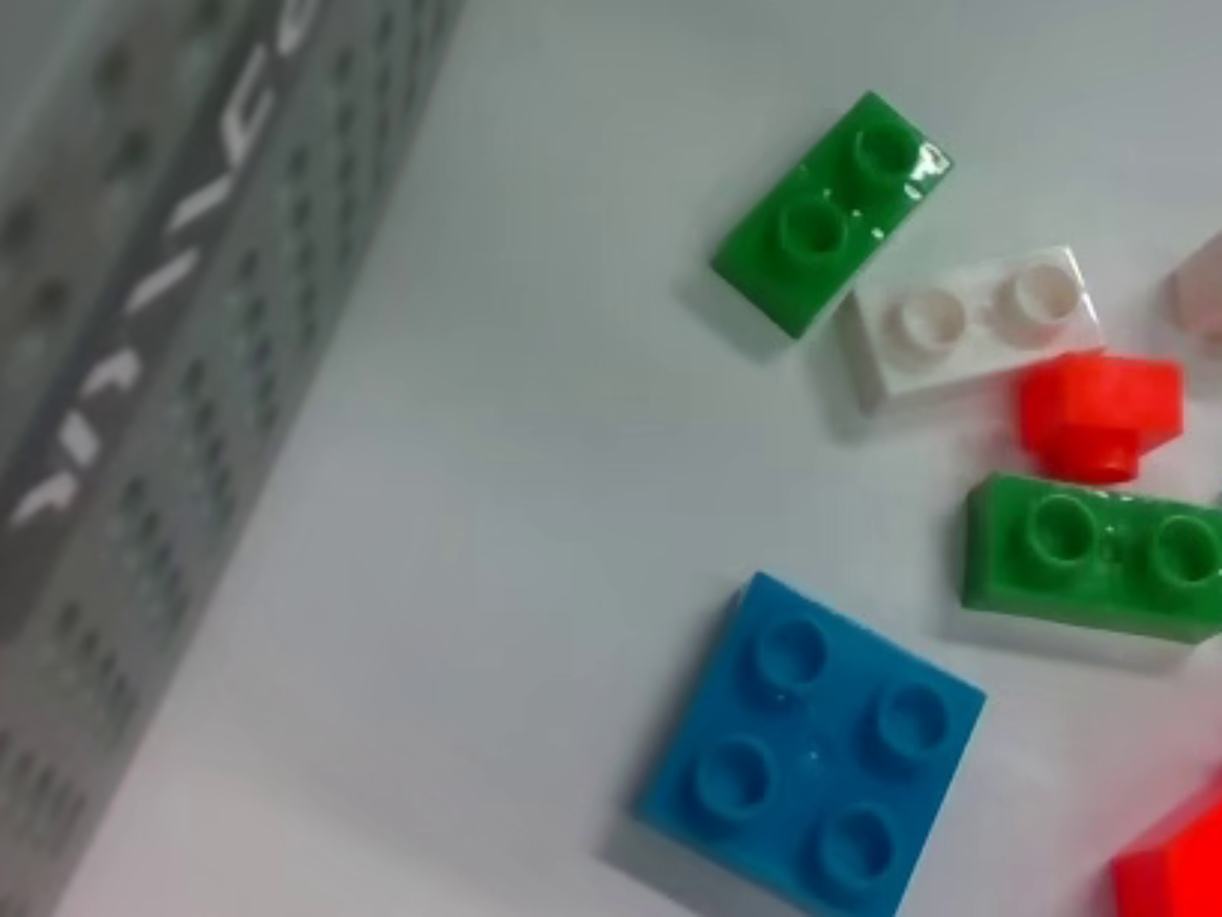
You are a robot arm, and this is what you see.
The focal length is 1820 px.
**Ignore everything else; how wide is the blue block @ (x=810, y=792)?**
3.1 cm wide.

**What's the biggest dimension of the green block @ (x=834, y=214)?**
It's 3.2 cm long.

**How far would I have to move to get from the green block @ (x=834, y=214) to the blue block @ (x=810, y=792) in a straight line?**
They're about 7.2 cm apart.

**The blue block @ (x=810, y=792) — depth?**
20.8 cm.

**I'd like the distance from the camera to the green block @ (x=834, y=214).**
I'd say 23.3 cm.

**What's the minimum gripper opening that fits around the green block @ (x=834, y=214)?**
Roughly 1.6 cm.

